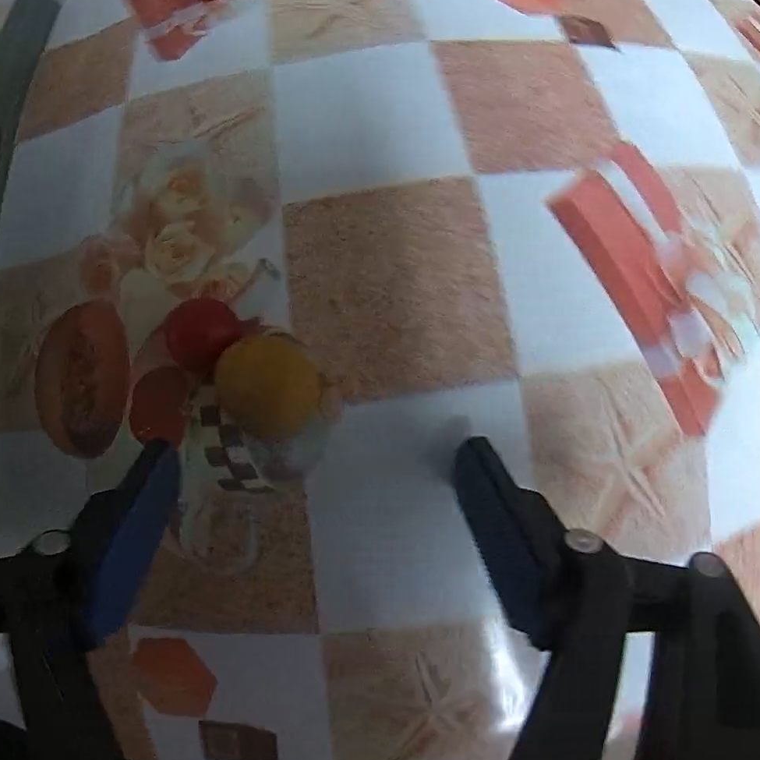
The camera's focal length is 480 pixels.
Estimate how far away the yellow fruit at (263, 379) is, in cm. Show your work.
Real span: about 2.8 cm
Edges: (229, 347), (307, 422)
Span in the image = sqrt((307 - 229)^2 + (422 - 347)^2) = 108 px
Depth = focal length * real span / span in the image = 480 * 2.8 / 108 = 12.4 cm
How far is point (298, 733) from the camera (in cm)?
10.8
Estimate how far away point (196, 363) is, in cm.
13.4
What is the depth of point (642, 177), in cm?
13.8
